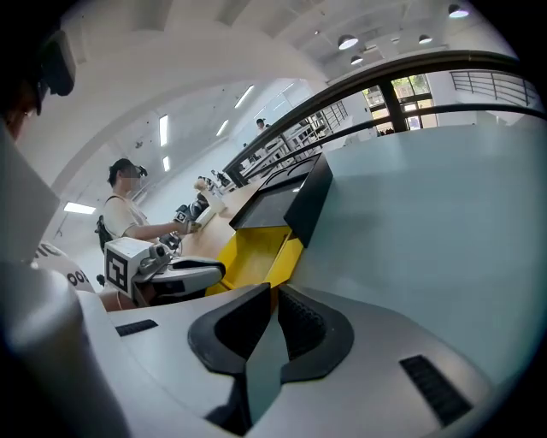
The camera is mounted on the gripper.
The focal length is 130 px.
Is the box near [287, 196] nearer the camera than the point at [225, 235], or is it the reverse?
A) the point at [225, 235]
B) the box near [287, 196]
B

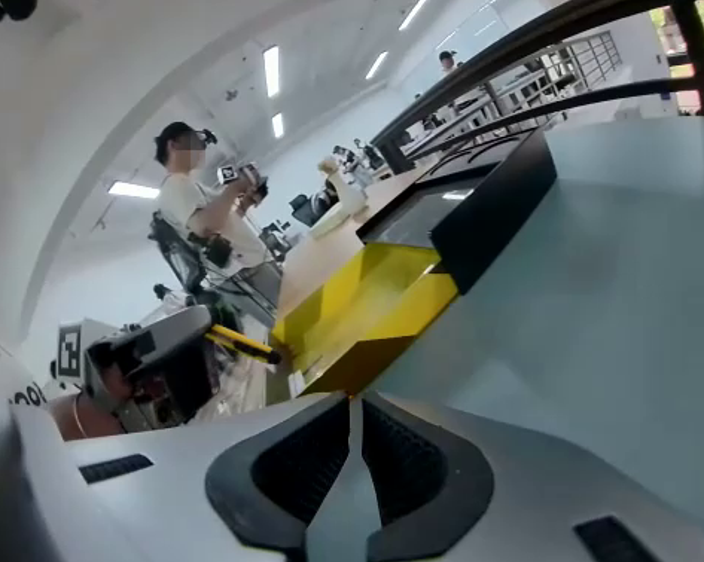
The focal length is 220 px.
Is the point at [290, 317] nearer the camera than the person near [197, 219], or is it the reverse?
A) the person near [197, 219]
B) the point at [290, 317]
B

